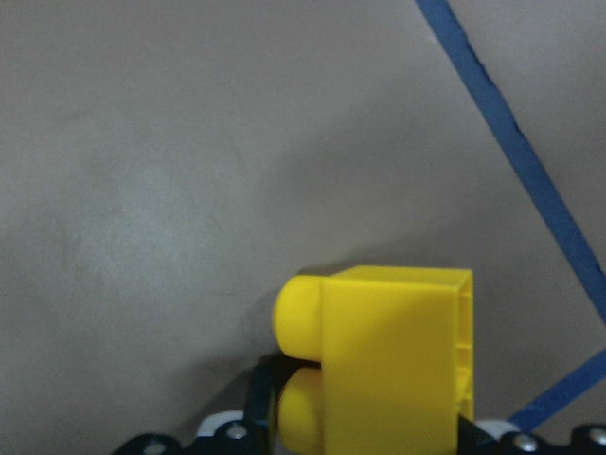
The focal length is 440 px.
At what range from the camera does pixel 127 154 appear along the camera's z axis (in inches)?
5.81

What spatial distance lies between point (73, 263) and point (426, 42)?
5.66 inches

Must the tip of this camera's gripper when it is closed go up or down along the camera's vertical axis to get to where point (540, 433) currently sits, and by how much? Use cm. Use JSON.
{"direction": "down", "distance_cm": 2.1}

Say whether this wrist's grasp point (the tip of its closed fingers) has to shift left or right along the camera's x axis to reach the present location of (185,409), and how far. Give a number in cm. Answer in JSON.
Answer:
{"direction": "left", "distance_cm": 5.5}

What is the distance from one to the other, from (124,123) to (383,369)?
0.371 ft

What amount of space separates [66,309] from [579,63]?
202 millimetres

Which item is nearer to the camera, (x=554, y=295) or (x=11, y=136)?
(x=11, y=136)

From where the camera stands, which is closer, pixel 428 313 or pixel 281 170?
pixel 428 313

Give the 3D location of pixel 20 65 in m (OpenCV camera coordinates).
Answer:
(-0.093, -0.053, 0.142)

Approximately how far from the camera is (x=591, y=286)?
0.546ft

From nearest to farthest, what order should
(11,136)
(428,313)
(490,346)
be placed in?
1. (428,313)
2. (11,136)
3. (490,346)

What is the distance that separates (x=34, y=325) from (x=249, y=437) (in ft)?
0.288

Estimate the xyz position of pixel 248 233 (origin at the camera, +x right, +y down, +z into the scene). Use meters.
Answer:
(-0.020, 0.001, 0.152)

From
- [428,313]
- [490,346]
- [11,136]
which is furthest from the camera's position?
[490,346]

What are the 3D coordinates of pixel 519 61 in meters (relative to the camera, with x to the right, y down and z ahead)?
(0.077, -0.060, 0.158)

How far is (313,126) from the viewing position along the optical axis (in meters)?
0.153

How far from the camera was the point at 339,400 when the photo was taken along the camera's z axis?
0.121m

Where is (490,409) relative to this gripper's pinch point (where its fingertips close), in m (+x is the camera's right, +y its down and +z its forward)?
(0.057, 0.010, 0.006)

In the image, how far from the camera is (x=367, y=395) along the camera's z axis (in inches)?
4.72

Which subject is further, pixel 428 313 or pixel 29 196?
pixel 29 196

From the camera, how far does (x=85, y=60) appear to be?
144 mm

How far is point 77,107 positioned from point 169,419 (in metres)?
0.111

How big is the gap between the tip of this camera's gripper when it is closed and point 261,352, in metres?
0.032

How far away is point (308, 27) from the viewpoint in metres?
0.150

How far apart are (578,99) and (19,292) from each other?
20.8 centimetres

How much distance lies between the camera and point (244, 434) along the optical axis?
0.115 m

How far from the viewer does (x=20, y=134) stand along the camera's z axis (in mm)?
144
